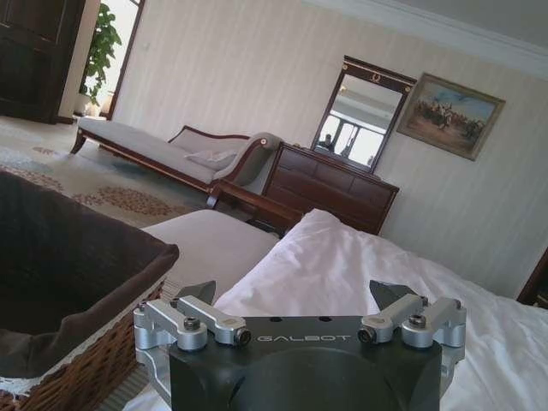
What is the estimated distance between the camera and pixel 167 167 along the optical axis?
306.4cm

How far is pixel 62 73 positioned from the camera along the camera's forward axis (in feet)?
12.910

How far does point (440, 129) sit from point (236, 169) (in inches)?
79.54

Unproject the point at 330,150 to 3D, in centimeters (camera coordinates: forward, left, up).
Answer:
(347.9, -56.2, 61.5)

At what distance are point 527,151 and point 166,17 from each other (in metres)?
3.909

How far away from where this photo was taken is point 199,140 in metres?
3.620

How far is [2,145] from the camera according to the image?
8.874 ft

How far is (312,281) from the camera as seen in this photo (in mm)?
736

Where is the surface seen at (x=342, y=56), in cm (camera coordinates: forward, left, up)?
(336.7, -66.7, 153.4)

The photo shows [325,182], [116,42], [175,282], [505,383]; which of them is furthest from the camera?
[116,42]

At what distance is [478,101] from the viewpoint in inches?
125.20

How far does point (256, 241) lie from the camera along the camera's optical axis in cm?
148.5

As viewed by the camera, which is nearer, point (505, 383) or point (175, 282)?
point (505, 383)

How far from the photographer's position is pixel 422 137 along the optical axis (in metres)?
3.316

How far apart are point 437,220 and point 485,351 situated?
2.881 meters

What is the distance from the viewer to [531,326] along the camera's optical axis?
1.205m

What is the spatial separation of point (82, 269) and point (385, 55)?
3454mm

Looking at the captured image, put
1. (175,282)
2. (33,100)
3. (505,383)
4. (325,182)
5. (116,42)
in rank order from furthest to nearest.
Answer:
(116,42), (33,100), (325,182), (175,282), (505,383)

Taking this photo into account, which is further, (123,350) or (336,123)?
(336,123)

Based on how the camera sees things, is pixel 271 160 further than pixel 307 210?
Yes

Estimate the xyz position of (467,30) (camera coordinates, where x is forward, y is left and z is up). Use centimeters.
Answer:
(309.6, -177.3, 166.3)

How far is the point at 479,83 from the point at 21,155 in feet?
13.249

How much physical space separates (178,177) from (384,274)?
240.8cm
